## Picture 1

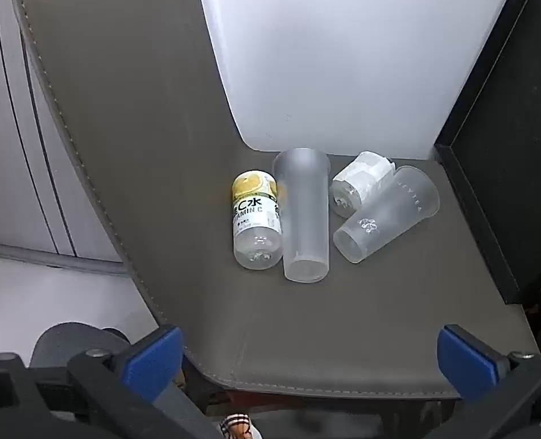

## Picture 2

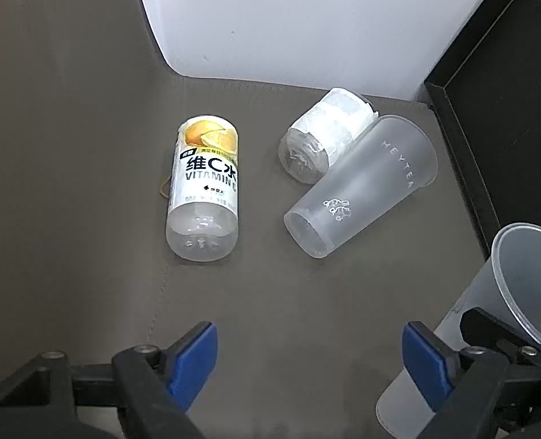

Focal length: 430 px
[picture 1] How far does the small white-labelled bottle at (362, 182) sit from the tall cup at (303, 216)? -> Around 10.4 centimeters.
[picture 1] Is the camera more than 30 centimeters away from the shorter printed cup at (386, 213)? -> yes
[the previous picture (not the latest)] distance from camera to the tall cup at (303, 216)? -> The depth is 53.1 centimeters.
